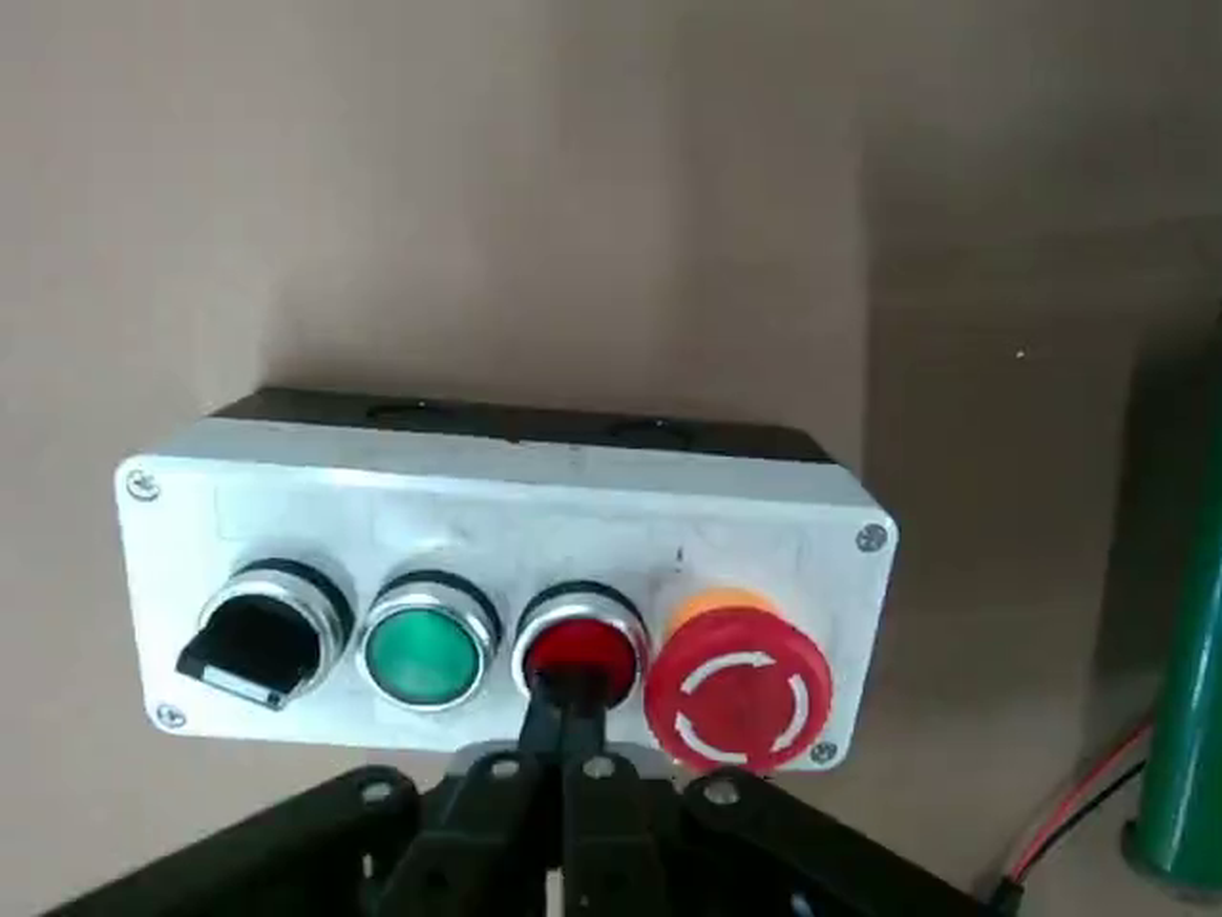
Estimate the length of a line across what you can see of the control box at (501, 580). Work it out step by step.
Physical size ≈ 16.8 cm
Opposite edges: (126, 554), (881, 607)
Size in pixels = sqrt((881 - 126)^2 + (607 - 554)^2) = 757 px
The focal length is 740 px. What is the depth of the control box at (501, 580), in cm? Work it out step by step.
Depth = focal length * physical size / size in pixels = 740 * 16.8 / 757 = 16.4 cm
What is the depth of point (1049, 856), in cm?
28.0
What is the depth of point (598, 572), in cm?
16.3
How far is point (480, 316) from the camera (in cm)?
21.0
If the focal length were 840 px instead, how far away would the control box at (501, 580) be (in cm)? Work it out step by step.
Depth = focal length * physical size / size in pixels = 840 * 16.8 / 757 = 18.6 cm
